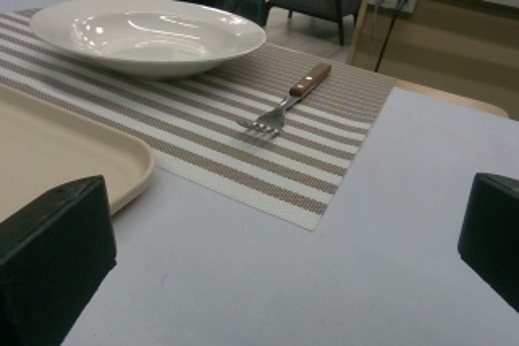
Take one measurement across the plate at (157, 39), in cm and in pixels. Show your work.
True size ≈ 18.9 cm
Opposite edges: (42, 39), (264, 39)
Size in the image = 264 − 42 = 222 px
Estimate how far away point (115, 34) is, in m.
0.374
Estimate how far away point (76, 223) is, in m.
0.069
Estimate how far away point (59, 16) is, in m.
0.331
